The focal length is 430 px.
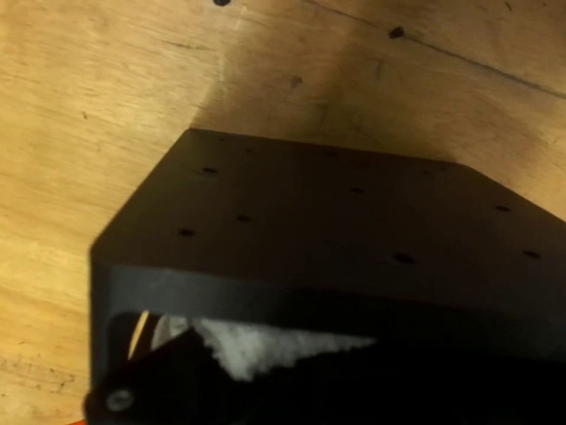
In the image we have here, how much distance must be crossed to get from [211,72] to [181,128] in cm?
3.0

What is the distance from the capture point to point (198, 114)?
202 mm

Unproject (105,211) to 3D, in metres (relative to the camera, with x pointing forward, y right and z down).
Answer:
(0.217, -0.092, 0.000)

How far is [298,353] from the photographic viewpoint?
0.093 m

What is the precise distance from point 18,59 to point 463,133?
209 millimetres

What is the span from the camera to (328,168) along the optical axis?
0.561ft

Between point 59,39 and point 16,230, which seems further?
point 16,230

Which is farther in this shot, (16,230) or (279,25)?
(16,230)

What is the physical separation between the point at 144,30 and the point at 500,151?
0.575 ft

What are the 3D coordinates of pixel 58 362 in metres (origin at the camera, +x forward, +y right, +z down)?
(0.250, -0.136, 0.091)

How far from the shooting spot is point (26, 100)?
0.195 metres

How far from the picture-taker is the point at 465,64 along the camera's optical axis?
201 millimetres

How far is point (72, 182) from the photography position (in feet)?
0.691

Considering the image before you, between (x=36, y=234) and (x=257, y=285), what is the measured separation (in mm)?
189

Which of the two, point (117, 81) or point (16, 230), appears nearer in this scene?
point (117, 81)

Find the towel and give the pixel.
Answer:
[251,345]

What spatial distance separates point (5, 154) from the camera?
20.4 cm

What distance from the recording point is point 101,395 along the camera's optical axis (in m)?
0.082
